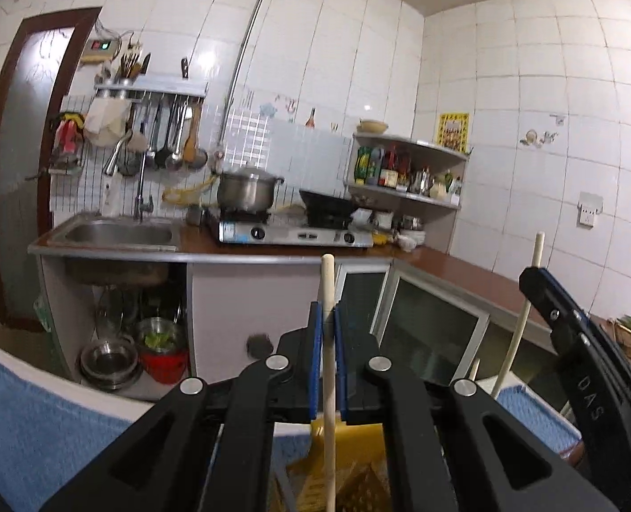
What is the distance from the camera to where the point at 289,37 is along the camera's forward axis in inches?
47.76

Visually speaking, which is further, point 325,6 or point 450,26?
point 450,26

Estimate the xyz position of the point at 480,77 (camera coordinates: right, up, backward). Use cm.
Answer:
(107.8, 117.0, -127.6)

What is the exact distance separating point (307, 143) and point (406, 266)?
897 millimetres

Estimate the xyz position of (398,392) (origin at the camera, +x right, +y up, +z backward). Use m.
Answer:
(0.021, -0.036, -0.063)

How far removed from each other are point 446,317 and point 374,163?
3.365 feet

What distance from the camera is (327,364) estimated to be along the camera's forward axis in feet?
0.381

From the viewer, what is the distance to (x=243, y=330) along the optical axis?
1.081 meters

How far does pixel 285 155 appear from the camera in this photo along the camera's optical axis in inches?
57.64

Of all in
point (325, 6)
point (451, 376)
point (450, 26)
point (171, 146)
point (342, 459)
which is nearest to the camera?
point (342, 459)

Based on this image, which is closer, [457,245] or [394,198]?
[457,245]

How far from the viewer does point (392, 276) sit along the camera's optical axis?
1.277 meters

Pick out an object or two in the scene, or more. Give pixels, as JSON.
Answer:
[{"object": "pale wooden chopstick", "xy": [329, 386]}, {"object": "blue towel", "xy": [30, 440]}, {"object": "yellow perforated basket", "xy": [363, 489]}]

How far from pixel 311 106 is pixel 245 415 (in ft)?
5.427

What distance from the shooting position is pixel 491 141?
1299 millimetres

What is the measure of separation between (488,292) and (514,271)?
0.475 meters

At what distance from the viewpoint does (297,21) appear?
119.0cm

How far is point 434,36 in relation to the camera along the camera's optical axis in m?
1.526
